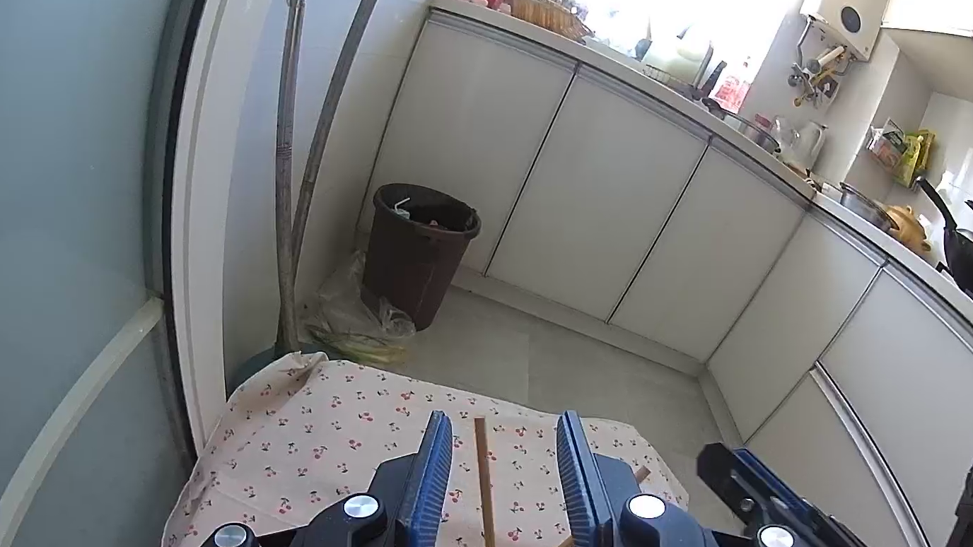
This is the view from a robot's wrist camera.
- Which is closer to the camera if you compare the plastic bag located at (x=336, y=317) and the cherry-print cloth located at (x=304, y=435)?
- It looks like the cherry-print cloth is nearer.
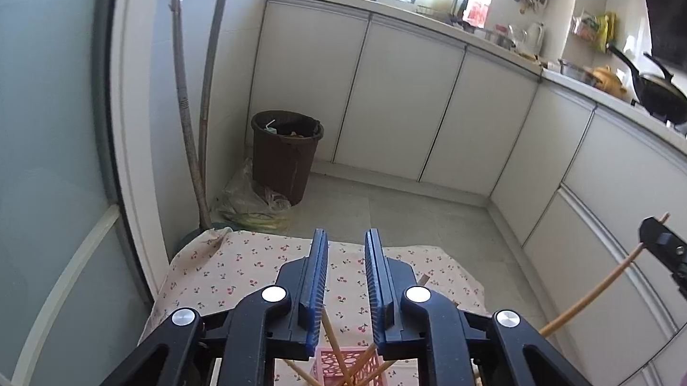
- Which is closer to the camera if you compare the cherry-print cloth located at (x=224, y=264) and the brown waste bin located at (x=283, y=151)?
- It looks like the cherry-print cloth is nearer.
